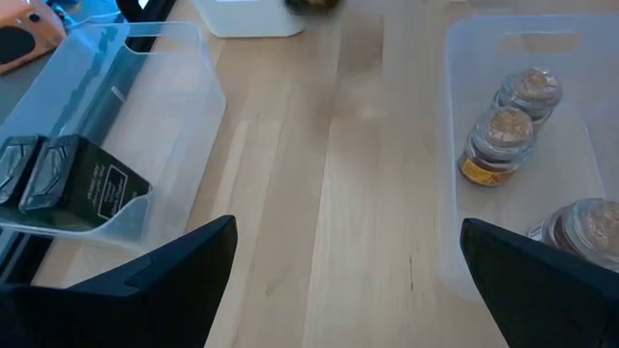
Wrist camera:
To get the yellow label located at x=480, y=175 sliding toward the dark boxy spice located at x=82, y=187, which side of it do I hit, left or right, camera view?
=> right
To increase the gap between the round tan-topped spice jar located at x=501, y=136 and the dark boxy spice located at x=82, y=187 by moving only the round tan-topped spice jar located at x=501, y=136, do I sweep it right or left in the image?
=> right
